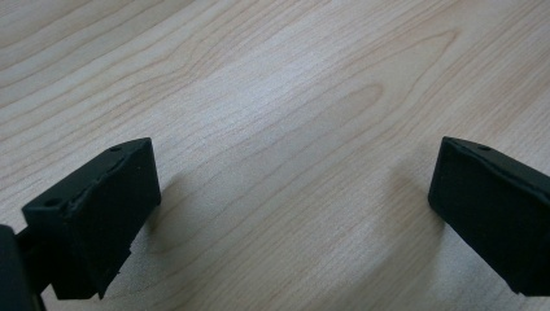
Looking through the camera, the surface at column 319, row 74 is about 118 millimetres away.
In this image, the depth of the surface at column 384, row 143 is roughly 106 millimetres.
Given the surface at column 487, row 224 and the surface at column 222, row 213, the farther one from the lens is the surface at column 222, row 213.
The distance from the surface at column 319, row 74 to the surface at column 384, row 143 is 39 millimetres.
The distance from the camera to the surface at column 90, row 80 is 115 millimetres.
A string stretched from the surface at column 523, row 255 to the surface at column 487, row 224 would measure 10 millimetres.
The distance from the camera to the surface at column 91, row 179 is 62 millimetres.
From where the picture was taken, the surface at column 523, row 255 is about 61 millimetres away.
